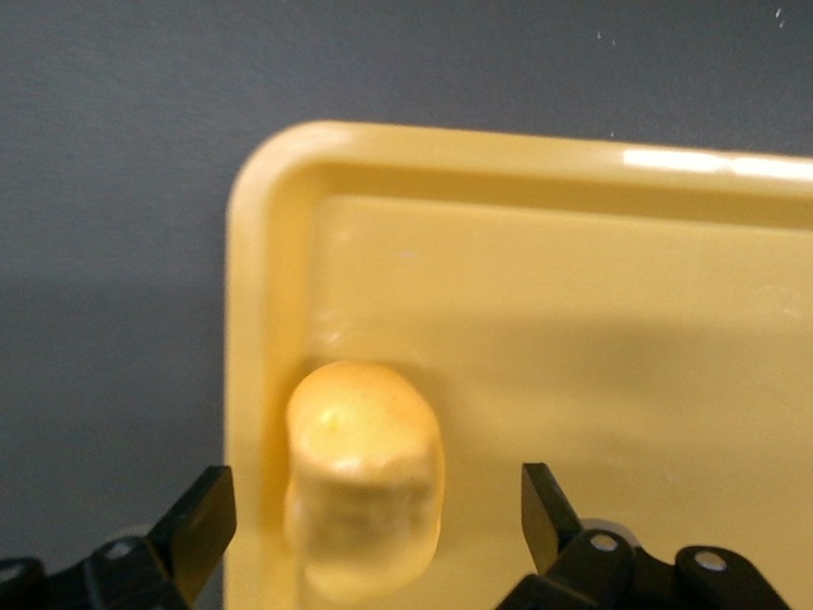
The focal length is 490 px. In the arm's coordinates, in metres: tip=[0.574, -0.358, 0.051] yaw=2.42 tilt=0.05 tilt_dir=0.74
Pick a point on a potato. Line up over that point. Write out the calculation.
Potato: at (362, 477)
Going straight down, the gripper lands at: (380, 489)
Offset right in the image: about -0.005 m
Offset up in the image: about 0.005 m
Image right, in the arm's axes = (cos(yaw), sin(yaw)) = (cos(2.42), sin(2.42)) = (-0.751, 0.661)
Image up, in the arm's axes = (-sin(yaw), cos(yaw)) = (-0.661, -0.751)
Move = offset right * image right + offset up * image up = -0.005 * (-0.751, 0.661) + 0.005 * (-0.661, -0.751) = (0.000, -0.007) m
New position = tip + move = (0.574, -0.358) + (0.000, -0.007) = (0.574, -0.365) m
Length of the move = sqrt(0.000^2 + (-0.007)^2) = 0.007 m
Lined up before moving (within 0.02 m)? 0.007 < 0.02, so yes
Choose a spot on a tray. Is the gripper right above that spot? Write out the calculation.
Tray: at (571, 357)
Going straight down, the gripper lands at: (380, 489)
Offset right in the image: about 0.081 m
Offset up in the image: about 0.033 m
Image right, in the arm's axes = (cos(yaw), sin(yaw)) = (cos(2.42), sin(2.42)) = (-0.751, 0.661)
Image up, in the arm's axes = (-sin(yaw), cos(yaw)) = (-0.661, -0.751)
Move = offset right * image right + offset up * image up = 0.081 * (-0.751, 0.661) + 0.033 * (-0.661, -0.751) = (-0.083, 0.029) m
New position = tip + move = (0.574, -0.358) + (-0.083, 0.029) = (0.491, -0.329) m
Length of the move = sqrt((-0.083)^2 + 0.029^2) = 0.088 m
Lined up (within 0.02 m)? 0.088 >= 0.02, so no
